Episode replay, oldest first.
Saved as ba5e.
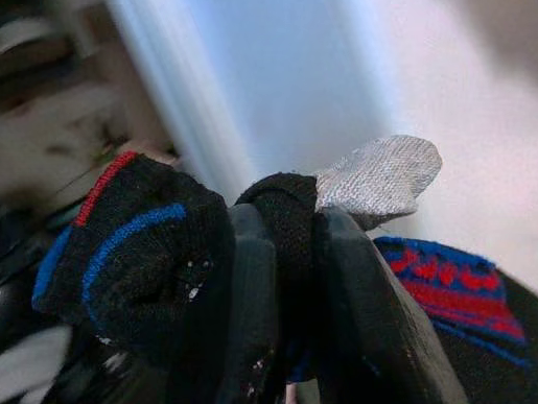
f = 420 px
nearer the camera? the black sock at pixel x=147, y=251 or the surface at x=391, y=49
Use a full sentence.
Between the surface at x=391, y=49 and the black sock at pixel x=147, y=251, the nearer to the camera turns out to be the black sock at pixel x=147, y=251.
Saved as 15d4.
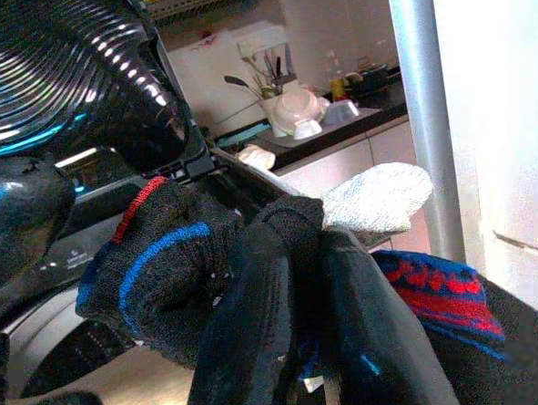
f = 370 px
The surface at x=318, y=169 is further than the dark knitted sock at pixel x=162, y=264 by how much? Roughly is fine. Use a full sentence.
The surface at x=318, y=169 is more remote from the camera than the dark knitted sock at pixel x=162, y=264 by 94 cm.
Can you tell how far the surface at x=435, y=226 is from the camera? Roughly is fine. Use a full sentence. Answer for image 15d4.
The distance between the lens and the surface at x=435, y=226 is 32 cm.
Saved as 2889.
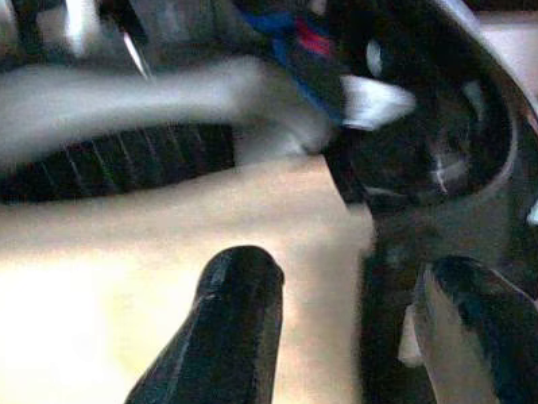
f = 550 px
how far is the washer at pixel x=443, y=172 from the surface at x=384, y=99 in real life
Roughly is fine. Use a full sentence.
The straight-line distance between the surface at x=384, y=99 and the washer at pixel x=443, y=172 is 9 cm.
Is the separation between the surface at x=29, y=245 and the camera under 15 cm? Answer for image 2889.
No.
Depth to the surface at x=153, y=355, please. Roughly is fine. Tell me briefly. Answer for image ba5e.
The camera depth at the surface at x=153, y=355 is 9 cm.
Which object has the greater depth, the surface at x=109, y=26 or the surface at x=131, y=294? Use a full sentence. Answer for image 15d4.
Of the surface at x=109, y=26 and the surface at x=131, y=294, the more remote from the camera is the surface at x=109, y=26.
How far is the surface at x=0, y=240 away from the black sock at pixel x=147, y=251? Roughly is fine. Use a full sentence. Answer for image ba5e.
In the real scene, the surface at x=0, y=240 and the black sock at pixel x=147, y=251 are separated by 66 cm, point to point.
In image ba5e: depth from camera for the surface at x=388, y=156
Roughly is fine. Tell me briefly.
The surface at x=388, y=156 sits 11 cm from the camera.
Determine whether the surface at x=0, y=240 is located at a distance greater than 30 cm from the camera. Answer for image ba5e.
Yes.
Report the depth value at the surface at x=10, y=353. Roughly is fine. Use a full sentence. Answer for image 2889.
The camera's distance to the surface at x=10, y=353 comes out to 27 cm.
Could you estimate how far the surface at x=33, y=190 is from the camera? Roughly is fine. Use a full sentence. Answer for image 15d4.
Seen from the camera, the surface at x=33, y=190 lies at a depth of 9 cm.
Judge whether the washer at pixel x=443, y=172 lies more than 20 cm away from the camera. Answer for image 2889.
Yes.
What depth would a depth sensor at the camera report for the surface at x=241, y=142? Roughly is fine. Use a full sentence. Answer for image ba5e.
From the lens, the surface at x=241, y=142 is about 30 cm away.
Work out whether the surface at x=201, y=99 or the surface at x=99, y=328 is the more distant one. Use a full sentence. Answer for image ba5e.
Comparing the surface at x=201, y=99 with the surface at x=99, y=328, the object at greater depth is the surface at x=201, y=99.
